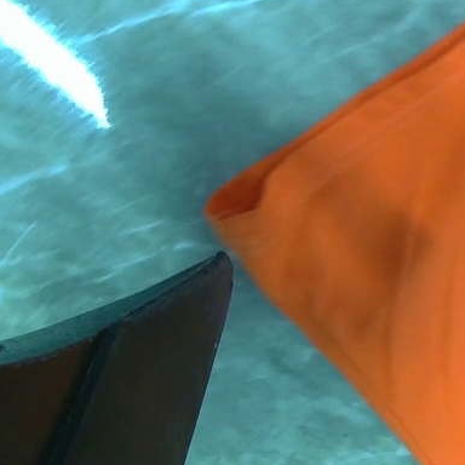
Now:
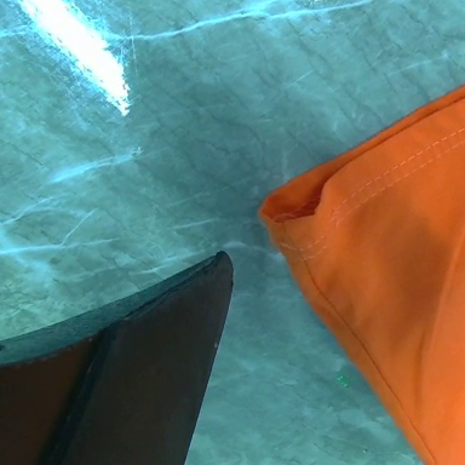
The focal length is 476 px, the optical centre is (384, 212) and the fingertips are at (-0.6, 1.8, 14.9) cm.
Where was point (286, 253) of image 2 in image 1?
[237, 249]
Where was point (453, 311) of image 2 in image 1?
[416, 293]
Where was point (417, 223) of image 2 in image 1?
[367, 209]
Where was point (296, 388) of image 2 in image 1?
[266, 381]
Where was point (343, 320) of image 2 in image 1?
[304, 311]
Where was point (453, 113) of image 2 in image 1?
[392, 95]
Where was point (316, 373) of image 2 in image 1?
[285, 365]
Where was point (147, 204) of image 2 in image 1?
[88, 212]
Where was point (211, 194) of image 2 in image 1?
[154, 197]
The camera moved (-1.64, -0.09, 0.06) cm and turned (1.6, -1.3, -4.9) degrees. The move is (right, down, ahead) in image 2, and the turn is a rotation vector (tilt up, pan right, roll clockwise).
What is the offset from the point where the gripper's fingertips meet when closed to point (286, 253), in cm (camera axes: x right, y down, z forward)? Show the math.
In image 1: (237, 249)
Lens distortion: small
Without the rotation = (237, 249) rotated by (-1.6, 1.3, 4.9) degrees = (245, 250)
Parallax in x = 245 - 286 = -41 px
Pixels from centre = 245 - 384 = -139 px
Depth = (focal length * move right - pixels from centre * move ahead) / parallax = (476 * (-1.64) - (-139) * 0.06) / (-41) = (-780.64 - (-8.34)) / (-41) = -772.3 / (-41) = 18.8 cm
Right of the camera = (x - centre x) * depth / focal length = (286 - 384) * 18.8 / 476 = -3.9 cm
Down from the camera = (y - centre y) * depth / focal length = (253 - 212) * 18.8 / 476 = 1.6 cm
From the fingertips = (right, down, depth) - fingertips = (-3.9, 1.6, 18.8) - (-0.6, 1.8, 14.9) = (-3.3, -0.2, 3.9) cm
Would the fingertips close on that exact spot? no
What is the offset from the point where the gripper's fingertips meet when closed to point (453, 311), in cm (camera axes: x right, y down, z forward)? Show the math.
In image 1: (416, 293)
Lens distortion: small
Without the rotation = (416, 293) rotated by (-1.6, 1.3, 4.9) degrees = (419, 310)
Parallax in x = 419 - 453 = -34 px
Pixels from centre = 419 - 384 = 35 px
Depth = (focal length * move right - pixels from centre * move ahead) / parallax = (476 * (-1.64) - 35 * 0.06) / (-34) = (-780.64 - 2.1) / (-34) = -782.74 / (-34) = 23.0 cm
Right of the camera = (x - centre x) * depth / focal length = (453 - 384) * 23.0 / 476 = 3.3 cm
Down from the camera = (y - centre y) * depth / focal length = (311 - 212) * 23.0 / 476 = 4.8 cm
From the fingertips = (right, down, depth) - fingertips = (3.3, 4.8, 23.0) - (-0.6, 1.8, 14.9) = (3.9, 3.0, 8.1) cm
Would the fingertips close on that exact spot? no
